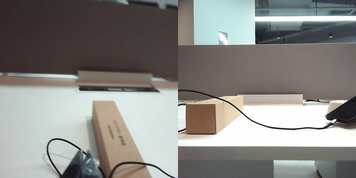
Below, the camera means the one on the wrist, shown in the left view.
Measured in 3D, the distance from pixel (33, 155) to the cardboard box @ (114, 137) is 18.4 centimetres.
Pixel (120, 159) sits 30.0 centimetres from the camera.
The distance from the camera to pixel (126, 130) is 37.6 centimetres.
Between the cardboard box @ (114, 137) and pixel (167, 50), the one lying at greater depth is pixel (167, 50).
